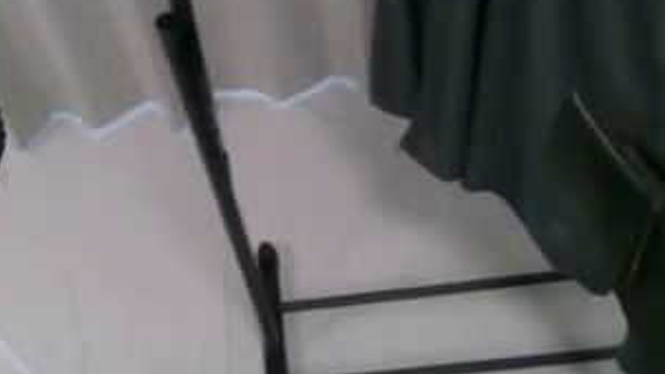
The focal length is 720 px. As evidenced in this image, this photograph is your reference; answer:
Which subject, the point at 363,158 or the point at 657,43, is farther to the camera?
the point at 363,158

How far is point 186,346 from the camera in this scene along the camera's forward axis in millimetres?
1260

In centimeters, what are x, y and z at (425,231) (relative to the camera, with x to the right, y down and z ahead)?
(16.5, 8.0, 137.9)

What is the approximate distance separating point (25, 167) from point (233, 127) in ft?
1.537

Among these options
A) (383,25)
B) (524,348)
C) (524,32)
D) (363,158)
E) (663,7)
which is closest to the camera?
(663,7)

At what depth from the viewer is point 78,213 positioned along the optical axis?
143.1cm

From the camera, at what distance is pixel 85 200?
4.751 feet

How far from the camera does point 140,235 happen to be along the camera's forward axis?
1395 millimetres

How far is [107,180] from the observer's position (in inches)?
58.15

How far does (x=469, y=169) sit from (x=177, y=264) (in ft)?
2.083

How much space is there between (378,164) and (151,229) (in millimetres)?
472

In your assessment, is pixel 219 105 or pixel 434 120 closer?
pixel 434 120

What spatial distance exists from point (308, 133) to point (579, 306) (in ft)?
1.976

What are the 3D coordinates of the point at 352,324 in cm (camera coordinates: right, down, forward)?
(2.9, 23.6, 127.8)

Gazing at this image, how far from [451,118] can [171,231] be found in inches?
27.77

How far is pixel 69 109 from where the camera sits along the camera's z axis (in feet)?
5.065

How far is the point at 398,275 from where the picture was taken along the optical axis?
52.30 inches

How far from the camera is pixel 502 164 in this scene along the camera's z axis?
919 mm

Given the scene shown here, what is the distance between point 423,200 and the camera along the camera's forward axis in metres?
1.417

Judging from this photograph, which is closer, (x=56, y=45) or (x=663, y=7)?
(x=663, y=7)

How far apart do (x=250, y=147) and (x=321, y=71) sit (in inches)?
8.91

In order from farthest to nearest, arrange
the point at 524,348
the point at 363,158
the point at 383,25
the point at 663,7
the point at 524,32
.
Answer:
the point at 363,158
the point at 524,348
the point at 383,25
the point at 524,32
the point at 663,7

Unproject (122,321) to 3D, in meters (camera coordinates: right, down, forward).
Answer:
(-0.384, 0.248, 1.288)
